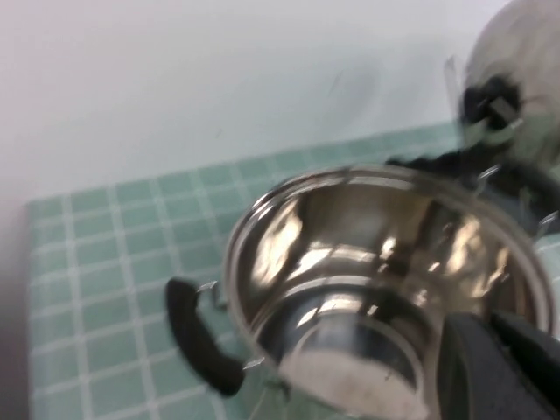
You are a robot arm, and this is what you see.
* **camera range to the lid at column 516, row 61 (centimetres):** 48.8
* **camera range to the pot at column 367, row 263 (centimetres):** 48.7
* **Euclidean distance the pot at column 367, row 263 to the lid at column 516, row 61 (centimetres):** 23.0
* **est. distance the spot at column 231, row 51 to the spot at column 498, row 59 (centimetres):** 26.6
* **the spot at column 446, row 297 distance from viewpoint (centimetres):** 45.7
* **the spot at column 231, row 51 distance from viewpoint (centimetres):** 56.5
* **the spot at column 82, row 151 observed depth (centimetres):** 57.9
